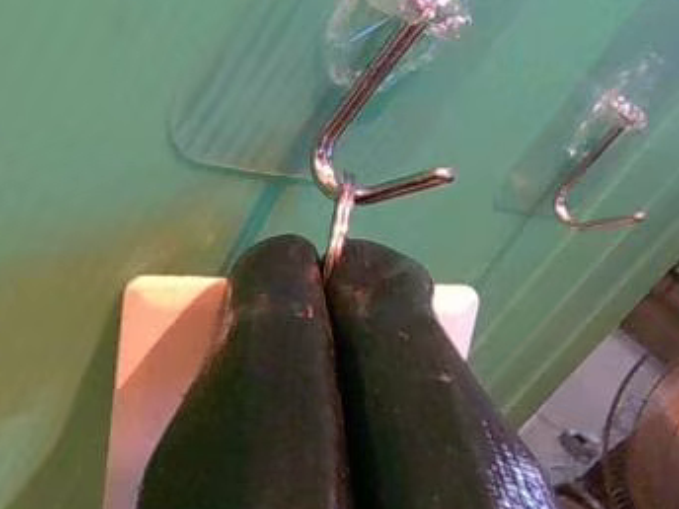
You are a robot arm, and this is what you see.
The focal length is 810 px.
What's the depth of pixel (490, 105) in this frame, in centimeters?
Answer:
Approx. 14.9cm
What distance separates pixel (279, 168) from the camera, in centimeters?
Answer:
Approx. 11.1cm
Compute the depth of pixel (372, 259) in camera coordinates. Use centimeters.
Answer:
Approx. 10.0cm
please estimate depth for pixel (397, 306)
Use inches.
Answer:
Approx. 3.4in
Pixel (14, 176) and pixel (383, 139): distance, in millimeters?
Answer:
Approx. 62mm
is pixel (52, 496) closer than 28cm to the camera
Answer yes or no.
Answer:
Yes
